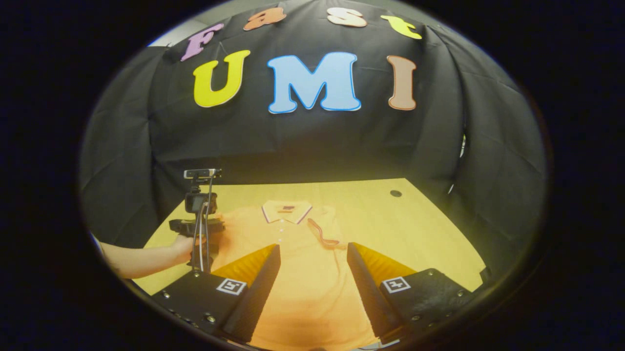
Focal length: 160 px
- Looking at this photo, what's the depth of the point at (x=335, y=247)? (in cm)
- 36.5 cm
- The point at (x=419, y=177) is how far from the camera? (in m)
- 0.678 m
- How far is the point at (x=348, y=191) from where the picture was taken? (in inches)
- 25.2 in
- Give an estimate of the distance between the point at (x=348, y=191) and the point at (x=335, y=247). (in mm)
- 323 mm
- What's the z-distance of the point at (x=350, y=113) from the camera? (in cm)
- 54.1 cm
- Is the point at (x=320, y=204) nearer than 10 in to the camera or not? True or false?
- false
